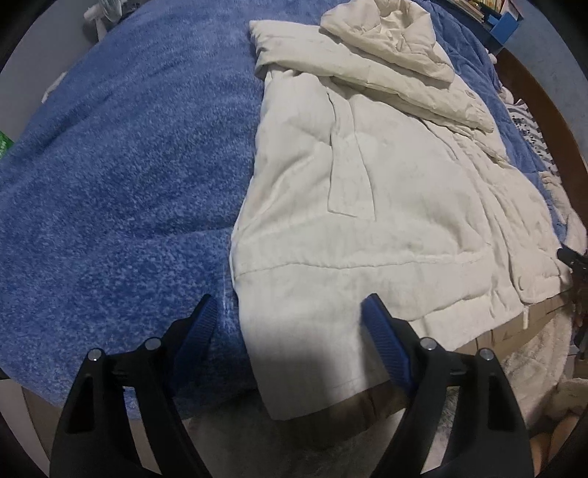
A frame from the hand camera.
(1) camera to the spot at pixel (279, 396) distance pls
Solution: 0.09 m
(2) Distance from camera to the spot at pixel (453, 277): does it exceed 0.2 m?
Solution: no
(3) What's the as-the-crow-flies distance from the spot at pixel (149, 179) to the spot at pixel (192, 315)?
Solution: 0.12 m
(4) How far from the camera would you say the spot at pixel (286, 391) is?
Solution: 0.09 m
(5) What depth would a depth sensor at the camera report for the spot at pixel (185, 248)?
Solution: 0.14 m
